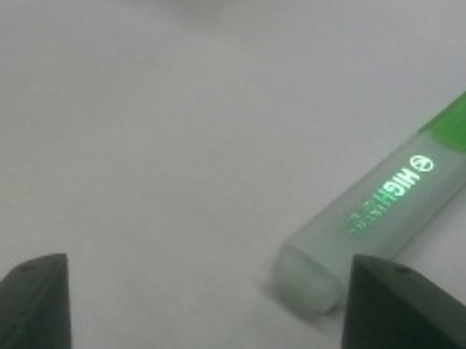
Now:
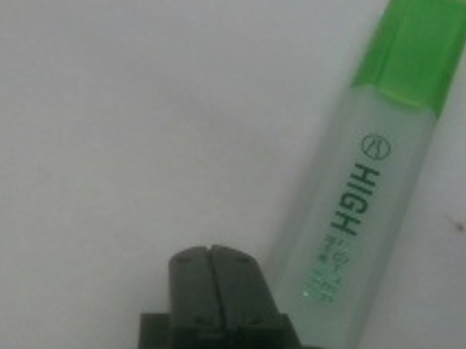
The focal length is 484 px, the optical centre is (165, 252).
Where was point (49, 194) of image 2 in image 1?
[196, 219]
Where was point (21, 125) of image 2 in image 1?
[169, 173]
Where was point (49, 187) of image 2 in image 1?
[195, 215]
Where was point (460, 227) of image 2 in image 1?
out of view
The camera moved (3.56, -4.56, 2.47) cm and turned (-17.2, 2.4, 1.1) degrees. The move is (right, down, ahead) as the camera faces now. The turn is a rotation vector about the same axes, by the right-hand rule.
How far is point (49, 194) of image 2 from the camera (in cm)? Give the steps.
In image 1: (196, 219)
Lens distortion: small
Corrected for the turn = (196, 219) rotated by (17.2, -2.4, -1.1) degrees = (175, 65)
Parallax in y = 65 - 194 = -129 px
Pixels from centre = 65 - 252 = -187 px
Depth = (focal length * move down - pixels from centre * move ahead) / parallax = (484 * (-4.56) - (-187) * 2.47) / (-129) = (-2207.04 - (-461.89)) / (-129) = -1745.15 / (-129) = 13.5 cm
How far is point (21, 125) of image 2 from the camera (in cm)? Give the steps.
In image 1: (169, 173)
Lens distortion: small
Corrected for the turn = (169, 173) rotated by (17.2, -2.4, -1.1) degrees = (145, 11)
Parallax in x = 145 - 21 = 124 px
Pixels from centre = 145 - 165 = -20 px
Depth = (focal length * move right - pixels from centre * move ahead) / parallax = (484 * 3.56 - (-20) * 2.47) / 124 = (1723.04 - (-49.4)) / 124 = 1772.44 / 124 = 14.3 cm
